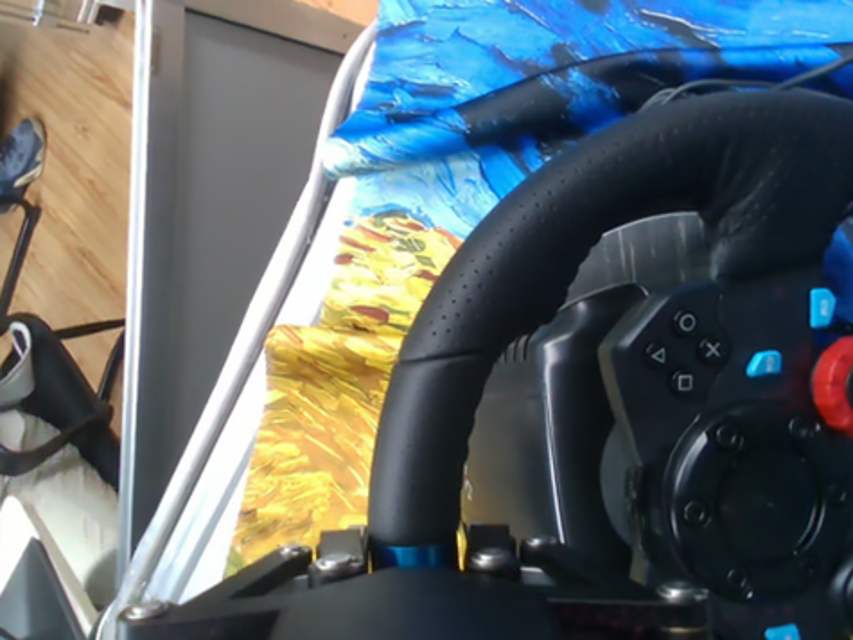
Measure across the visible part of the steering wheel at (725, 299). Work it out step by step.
Real span ≈ 16.1 cm
Edges: (666, 571), (771, 92)
Apparent span = √((771 − 666)² + (571 − 92)²) = 490 px
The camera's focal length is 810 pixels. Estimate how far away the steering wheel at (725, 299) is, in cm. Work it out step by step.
Depth = focal length × real span / apparent span = 810 × 16.1 / 490 = 26.6 cm
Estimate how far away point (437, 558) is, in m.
0.23
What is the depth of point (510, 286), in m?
0.24
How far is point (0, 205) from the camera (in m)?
2.32
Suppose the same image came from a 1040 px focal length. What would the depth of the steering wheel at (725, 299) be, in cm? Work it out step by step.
Depth = focal length × real span / apparent span = 1040 × 16.1 / 490 = 34.2 cm
